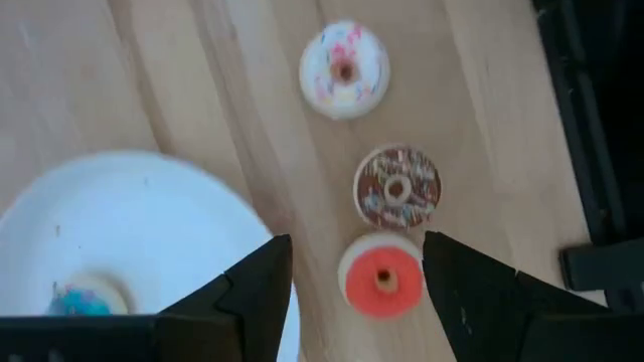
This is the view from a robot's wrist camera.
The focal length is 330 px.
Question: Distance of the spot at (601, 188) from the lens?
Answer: 18.4 centimetres

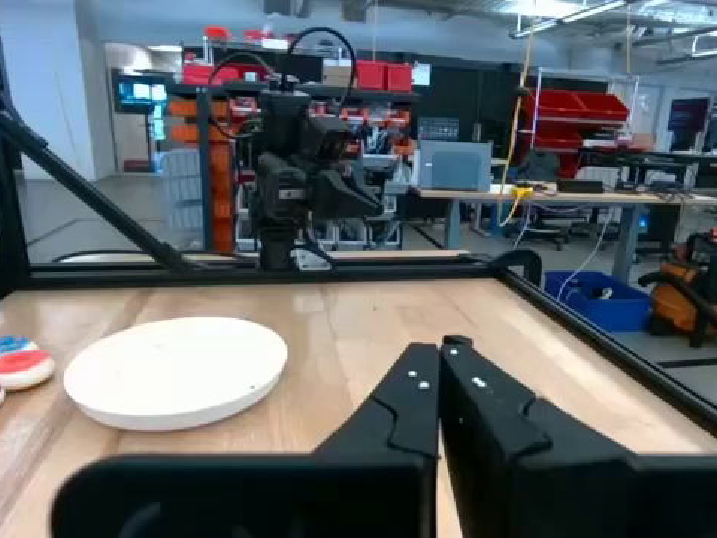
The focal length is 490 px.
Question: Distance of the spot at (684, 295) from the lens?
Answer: 221.5 centimetres

